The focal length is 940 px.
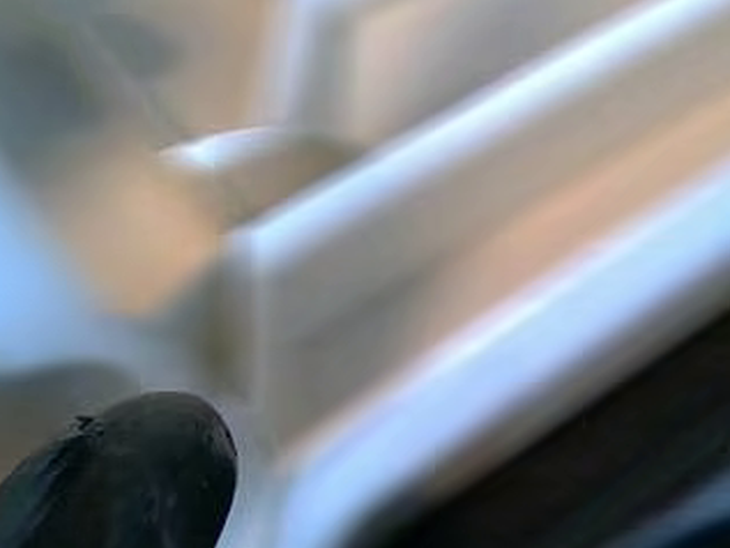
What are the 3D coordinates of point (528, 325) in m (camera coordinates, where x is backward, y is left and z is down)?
(-0.139, -0.025, 0.008)

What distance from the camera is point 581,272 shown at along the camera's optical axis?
0.459ft

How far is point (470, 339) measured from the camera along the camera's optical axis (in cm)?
13.6

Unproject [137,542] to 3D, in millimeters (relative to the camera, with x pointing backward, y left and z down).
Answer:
(-78, 19, 22)

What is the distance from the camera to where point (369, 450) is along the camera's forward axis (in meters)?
0.13

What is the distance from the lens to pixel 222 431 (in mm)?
104

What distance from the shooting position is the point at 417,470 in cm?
13.8

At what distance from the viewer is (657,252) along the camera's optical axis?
143mm

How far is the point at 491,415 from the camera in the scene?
5.50 inches

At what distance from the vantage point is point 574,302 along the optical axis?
141mm

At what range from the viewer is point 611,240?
141 mm
